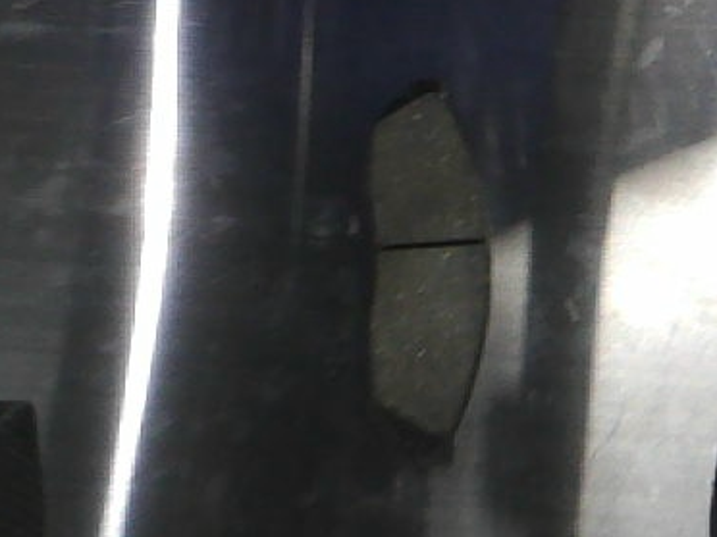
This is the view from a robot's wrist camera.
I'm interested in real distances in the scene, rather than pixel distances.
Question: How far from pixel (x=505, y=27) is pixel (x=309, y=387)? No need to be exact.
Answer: 0.14m

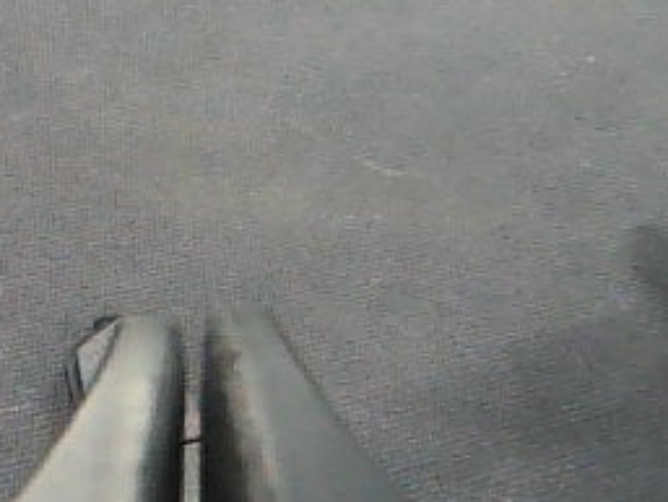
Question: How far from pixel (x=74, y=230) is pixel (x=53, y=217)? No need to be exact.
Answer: 0.01m

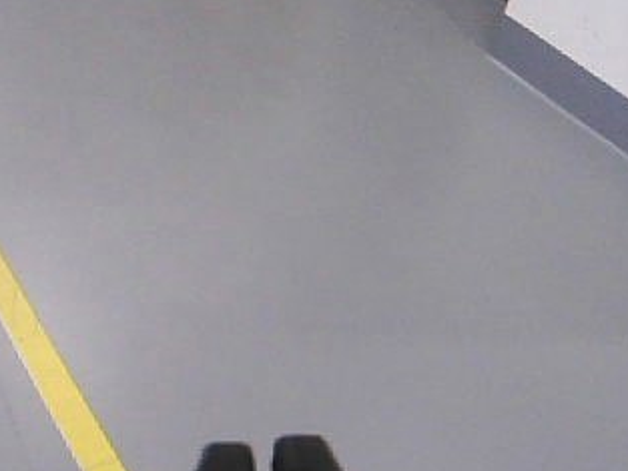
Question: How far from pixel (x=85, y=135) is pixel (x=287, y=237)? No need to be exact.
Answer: 0.47m

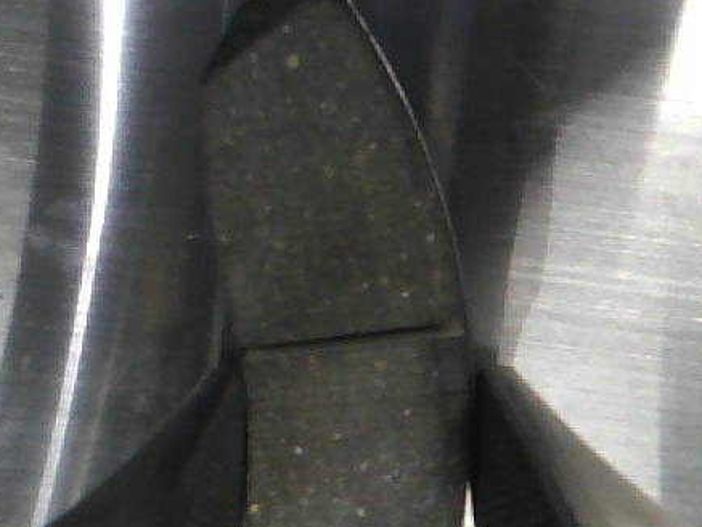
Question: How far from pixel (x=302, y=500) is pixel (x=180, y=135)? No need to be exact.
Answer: 0.06m

